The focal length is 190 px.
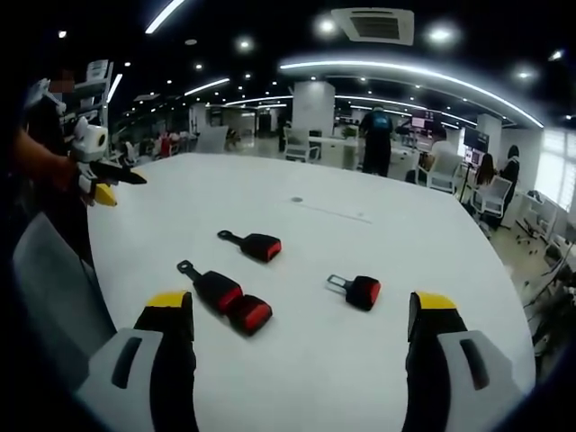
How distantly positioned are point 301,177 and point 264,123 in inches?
220.63

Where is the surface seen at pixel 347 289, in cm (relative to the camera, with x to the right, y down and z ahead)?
(8.8, 12.7, 28.2)

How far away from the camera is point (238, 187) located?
0.749 m

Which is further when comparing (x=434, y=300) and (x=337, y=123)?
(x=337, y=123)

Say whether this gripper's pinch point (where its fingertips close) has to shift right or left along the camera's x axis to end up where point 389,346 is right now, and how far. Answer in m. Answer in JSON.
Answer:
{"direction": "right", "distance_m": 0.126}

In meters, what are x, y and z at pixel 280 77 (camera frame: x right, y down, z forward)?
(-0.398, -3.992, 4.672)

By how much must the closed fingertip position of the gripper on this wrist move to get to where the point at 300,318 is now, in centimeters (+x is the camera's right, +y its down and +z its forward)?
(0.5, 9.2, 11.7)

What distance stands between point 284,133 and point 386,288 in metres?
3.420

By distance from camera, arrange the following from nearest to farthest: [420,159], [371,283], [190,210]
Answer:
[371,283] → [190,210] → [420,159]

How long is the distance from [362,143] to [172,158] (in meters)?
2.737

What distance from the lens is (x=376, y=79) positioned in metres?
4.014

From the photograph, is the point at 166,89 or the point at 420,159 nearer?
the point at 420,159

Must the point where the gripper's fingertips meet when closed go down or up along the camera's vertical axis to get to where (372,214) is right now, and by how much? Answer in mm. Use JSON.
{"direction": "up", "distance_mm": 52}

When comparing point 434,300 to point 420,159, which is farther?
point 420,159

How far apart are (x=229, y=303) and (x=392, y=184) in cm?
95.9

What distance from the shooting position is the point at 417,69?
285.2 cm

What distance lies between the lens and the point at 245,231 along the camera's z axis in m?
0.451

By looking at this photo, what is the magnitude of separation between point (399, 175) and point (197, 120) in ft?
20.472

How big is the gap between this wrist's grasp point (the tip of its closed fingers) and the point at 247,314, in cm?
13.0

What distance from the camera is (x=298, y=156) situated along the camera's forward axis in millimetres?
3281

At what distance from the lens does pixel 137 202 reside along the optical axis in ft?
1.901

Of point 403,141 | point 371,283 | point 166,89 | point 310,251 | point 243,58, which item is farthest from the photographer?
point 166,89

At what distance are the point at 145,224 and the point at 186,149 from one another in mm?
4982

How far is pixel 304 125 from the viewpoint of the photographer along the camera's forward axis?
5.338 m

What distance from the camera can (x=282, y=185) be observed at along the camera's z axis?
2.555 feet

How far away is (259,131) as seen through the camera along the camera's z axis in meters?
5.800

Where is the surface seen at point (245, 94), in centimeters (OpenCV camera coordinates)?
(-159.6, -387.0, 527.9)
